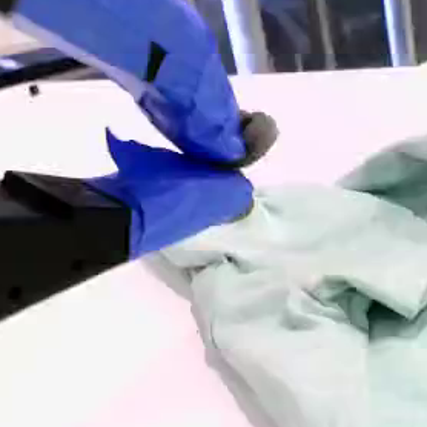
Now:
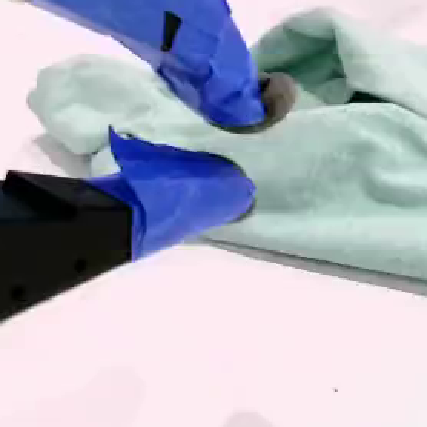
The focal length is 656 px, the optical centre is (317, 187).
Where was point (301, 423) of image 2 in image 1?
out of view
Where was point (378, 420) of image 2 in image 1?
out of view
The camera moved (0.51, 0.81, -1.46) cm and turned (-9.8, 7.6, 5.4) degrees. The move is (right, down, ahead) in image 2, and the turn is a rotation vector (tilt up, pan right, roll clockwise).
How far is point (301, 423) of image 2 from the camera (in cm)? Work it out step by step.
In image 1: out of view, so can't triangulate
Depth ~ 13.1 cm
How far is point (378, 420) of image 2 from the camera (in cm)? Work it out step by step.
In image 1: out of view, so can't triangulate
Depth ~ 12.8 cm
